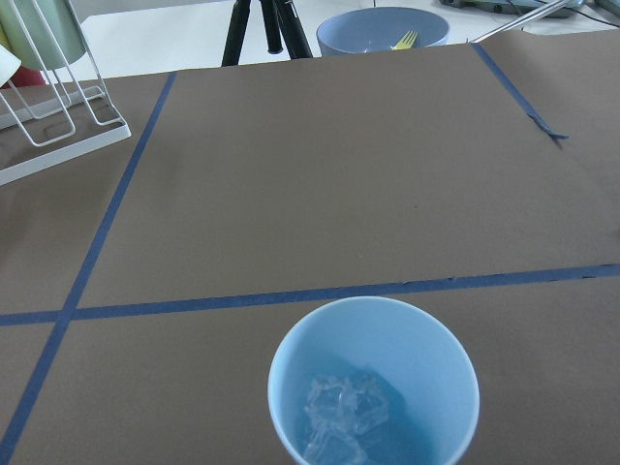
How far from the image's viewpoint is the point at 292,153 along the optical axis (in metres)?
0.432

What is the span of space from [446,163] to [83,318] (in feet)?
1.031

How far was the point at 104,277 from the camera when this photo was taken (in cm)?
33.2

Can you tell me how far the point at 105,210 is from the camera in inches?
15.41

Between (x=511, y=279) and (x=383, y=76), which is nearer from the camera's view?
(x=511, y=279)

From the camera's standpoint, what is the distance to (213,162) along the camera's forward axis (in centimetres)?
43.2

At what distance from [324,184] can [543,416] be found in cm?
23.8

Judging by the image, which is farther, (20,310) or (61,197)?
(61,197)

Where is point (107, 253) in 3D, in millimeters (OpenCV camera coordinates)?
(-158, 14, 351)

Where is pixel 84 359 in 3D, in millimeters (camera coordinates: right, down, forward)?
(-141, 78, 281)

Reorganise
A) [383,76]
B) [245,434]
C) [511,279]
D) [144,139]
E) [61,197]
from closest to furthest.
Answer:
[245,434] < [511,279] < [61,197] < [144,139] < [383,76]

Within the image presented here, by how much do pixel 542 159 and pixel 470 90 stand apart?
5.50 inches

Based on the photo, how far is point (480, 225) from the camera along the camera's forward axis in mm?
339

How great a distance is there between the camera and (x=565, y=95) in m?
0.471

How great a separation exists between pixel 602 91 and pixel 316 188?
33.0 centimetres

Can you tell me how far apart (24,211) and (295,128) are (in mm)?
264

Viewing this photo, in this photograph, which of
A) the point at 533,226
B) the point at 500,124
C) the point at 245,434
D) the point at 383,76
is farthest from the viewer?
the point at 383,76

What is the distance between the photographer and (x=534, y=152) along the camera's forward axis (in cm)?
40.2

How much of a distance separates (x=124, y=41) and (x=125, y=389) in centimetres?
95.2

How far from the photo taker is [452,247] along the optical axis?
1.066 feet

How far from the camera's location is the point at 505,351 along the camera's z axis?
0.262 m

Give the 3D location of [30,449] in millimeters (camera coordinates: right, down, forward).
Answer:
(-151, 116, 242)

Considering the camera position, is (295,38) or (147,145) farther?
(295,38)
